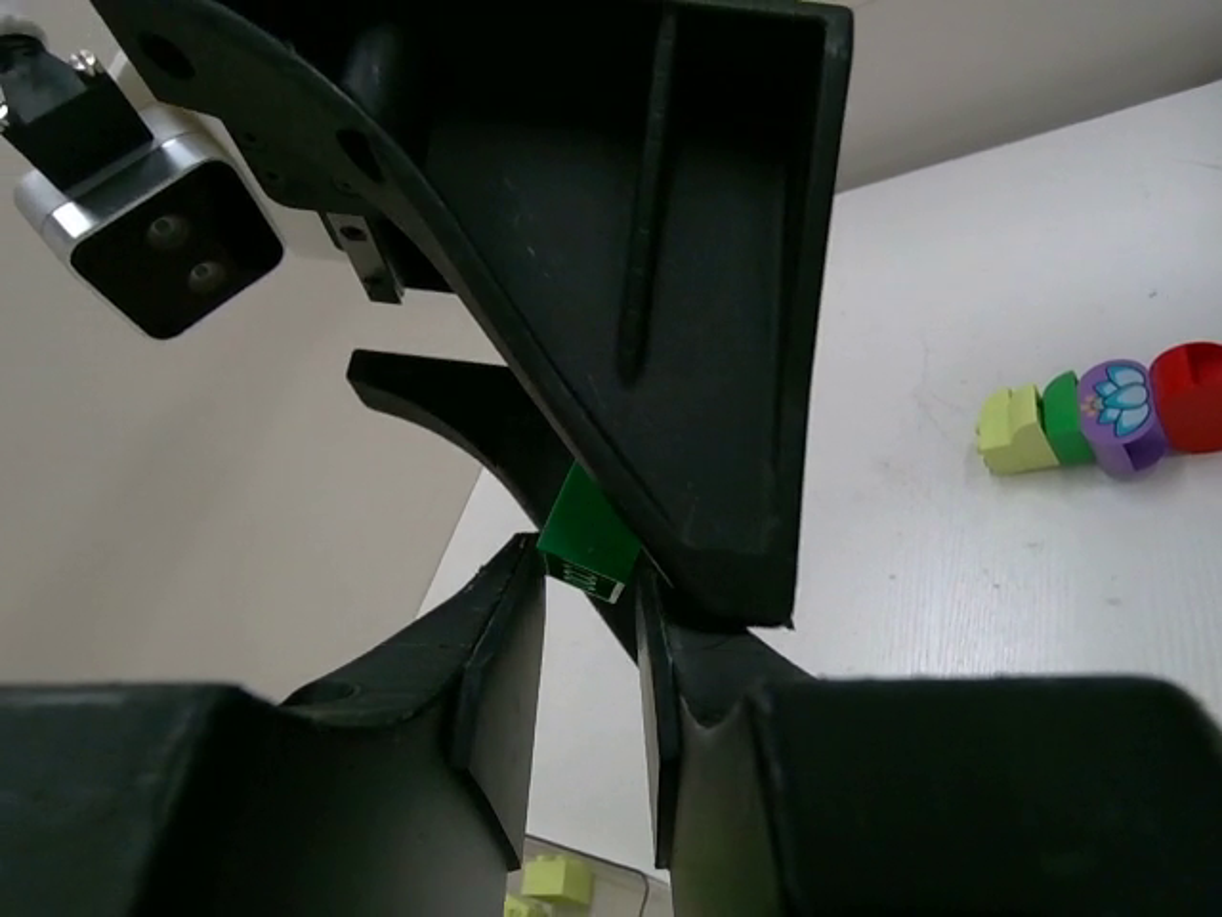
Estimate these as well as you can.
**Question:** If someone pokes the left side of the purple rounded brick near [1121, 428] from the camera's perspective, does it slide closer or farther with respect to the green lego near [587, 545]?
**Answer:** farther

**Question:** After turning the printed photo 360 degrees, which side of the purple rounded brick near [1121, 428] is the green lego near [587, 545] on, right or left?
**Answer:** left

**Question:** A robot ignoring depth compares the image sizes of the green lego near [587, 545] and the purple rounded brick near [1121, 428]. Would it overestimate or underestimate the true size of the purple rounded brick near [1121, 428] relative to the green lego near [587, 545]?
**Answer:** underestimate

